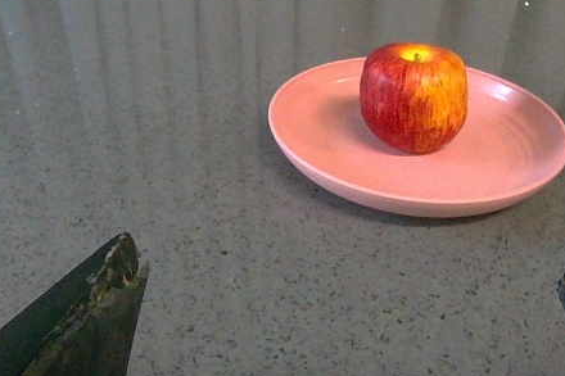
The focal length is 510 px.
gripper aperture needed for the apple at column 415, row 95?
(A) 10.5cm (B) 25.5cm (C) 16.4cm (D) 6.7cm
D

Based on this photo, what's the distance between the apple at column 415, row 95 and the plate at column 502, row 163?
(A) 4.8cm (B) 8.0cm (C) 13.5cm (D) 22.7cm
B

